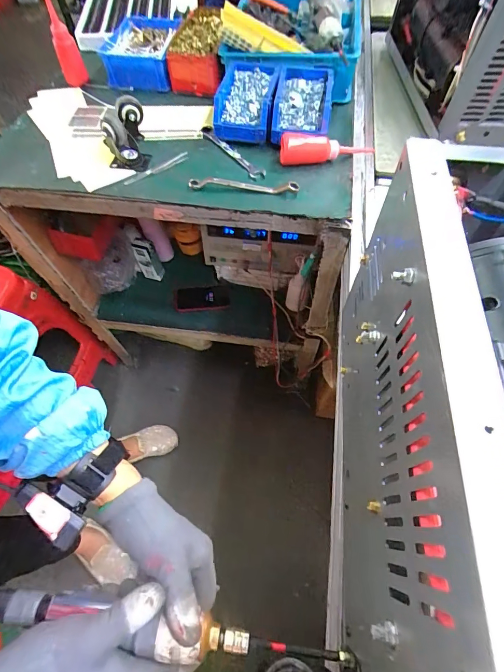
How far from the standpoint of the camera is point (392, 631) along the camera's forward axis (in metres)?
0.209

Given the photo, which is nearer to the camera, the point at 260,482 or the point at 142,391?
the point at 260,482

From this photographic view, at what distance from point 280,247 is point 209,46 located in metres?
0.438

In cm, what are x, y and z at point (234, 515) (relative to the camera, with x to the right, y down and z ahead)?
(-5.5, 54.8, 104.4)

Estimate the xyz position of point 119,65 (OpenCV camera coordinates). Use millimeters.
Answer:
(-281, -572, 723)

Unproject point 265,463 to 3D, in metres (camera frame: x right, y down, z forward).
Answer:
(0.045, 0.413, 1.112)

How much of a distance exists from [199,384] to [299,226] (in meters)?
0.794

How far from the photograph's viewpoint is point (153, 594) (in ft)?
0.949

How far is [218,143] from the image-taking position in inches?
24.96

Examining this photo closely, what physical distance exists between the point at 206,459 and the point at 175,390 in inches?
10.23

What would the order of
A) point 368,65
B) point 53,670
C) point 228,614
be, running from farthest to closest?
point 228,614 > point 368,65 > point 53,670

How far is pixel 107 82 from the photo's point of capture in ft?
2.410

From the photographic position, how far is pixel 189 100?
28.33 inches

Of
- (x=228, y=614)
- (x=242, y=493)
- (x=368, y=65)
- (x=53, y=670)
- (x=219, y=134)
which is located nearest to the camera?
(x=53, y=670)

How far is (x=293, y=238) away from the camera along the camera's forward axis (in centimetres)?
86.2

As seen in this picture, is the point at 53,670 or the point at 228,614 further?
the point at 228,614

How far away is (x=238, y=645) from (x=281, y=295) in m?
0.809

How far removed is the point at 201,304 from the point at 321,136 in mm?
524

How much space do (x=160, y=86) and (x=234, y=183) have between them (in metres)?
0.340

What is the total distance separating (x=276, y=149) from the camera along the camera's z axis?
627 mm

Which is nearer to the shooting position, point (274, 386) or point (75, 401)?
point (75, 401)

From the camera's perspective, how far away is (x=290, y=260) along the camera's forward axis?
36.11 inches

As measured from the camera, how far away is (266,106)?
62.8 centimetres
